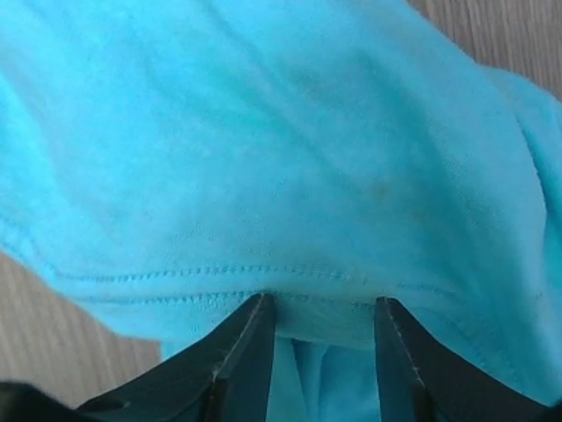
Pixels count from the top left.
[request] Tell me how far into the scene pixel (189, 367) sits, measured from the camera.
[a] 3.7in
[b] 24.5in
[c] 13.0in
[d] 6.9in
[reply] [a]
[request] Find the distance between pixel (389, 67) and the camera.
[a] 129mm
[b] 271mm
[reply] [a]
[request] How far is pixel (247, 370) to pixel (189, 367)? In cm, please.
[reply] 1.8cm
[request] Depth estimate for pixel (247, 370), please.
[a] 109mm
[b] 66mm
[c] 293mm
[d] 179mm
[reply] [a]
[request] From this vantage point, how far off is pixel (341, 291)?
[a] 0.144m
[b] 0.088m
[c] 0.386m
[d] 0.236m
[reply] [a]
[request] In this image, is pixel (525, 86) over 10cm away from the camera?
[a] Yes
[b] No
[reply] [a]
